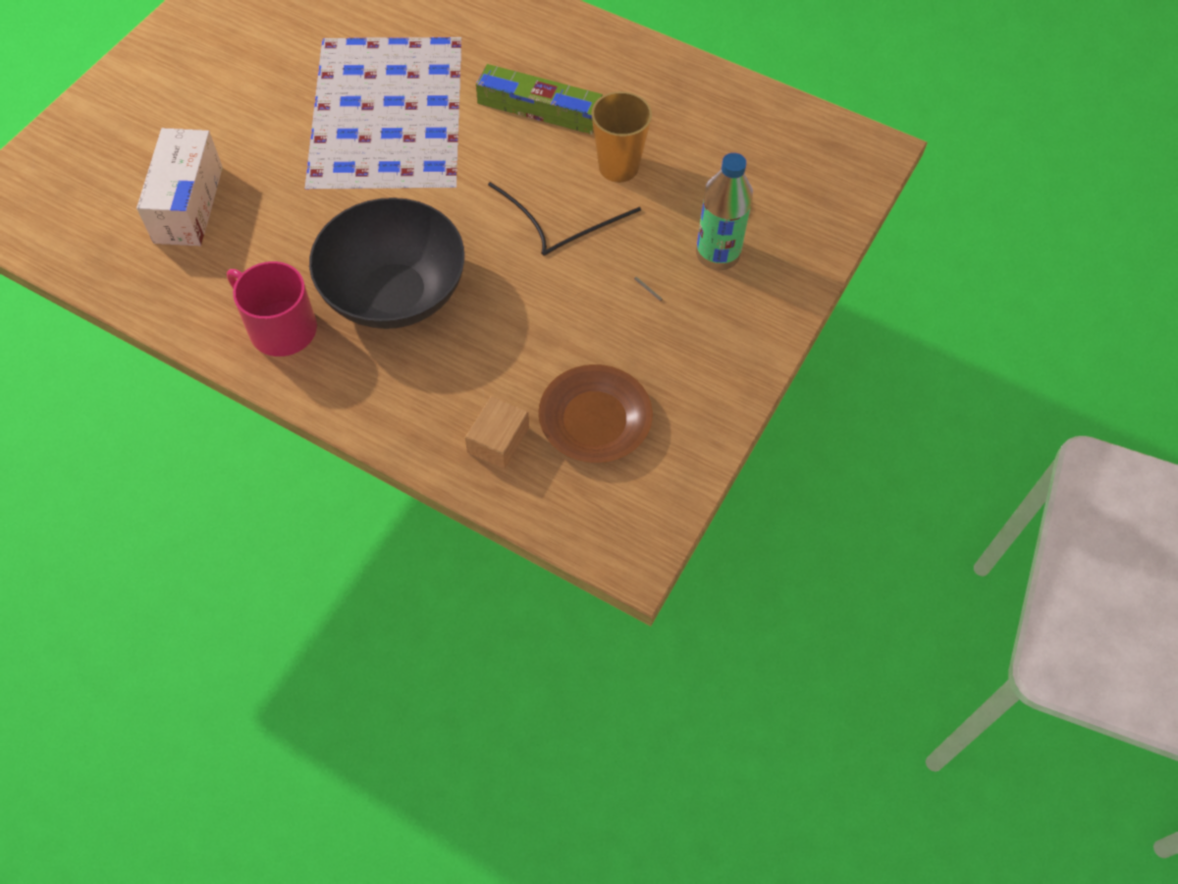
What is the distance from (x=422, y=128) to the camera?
1.696 metres

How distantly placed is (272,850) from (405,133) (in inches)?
45.11

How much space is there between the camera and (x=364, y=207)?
154.2cm

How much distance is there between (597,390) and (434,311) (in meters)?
0.227

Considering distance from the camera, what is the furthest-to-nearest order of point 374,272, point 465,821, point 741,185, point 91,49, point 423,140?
point 91,49 > point 465,821 > point 423,140 > point 374,272 > point 741,185

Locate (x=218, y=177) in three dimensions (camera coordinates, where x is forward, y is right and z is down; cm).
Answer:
(163.7, -51.6, -36.8)

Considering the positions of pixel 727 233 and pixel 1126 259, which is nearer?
pixel 727 233

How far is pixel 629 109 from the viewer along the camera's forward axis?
1.613 metres

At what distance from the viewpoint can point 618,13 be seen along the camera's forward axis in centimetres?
285.7

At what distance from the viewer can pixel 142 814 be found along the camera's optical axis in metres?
1.918

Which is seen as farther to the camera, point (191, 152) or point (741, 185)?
point (191, 152)

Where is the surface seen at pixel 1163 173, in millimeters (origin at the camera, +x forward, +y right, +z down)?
(2635, 1287, -601)

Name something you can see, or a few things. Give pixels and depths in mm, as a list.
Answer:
- cup (621, 120): 1630 mm
- bowl (387, 262): 1570 mm

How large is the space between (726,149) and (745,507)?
75.9 centimetres

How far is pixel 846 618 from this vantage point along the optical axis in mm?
2105

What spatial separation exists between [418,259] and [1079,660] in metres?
1.041

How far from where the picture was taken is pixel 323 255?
152.3 cm

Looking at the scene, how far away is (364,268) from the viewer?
5.128 ft
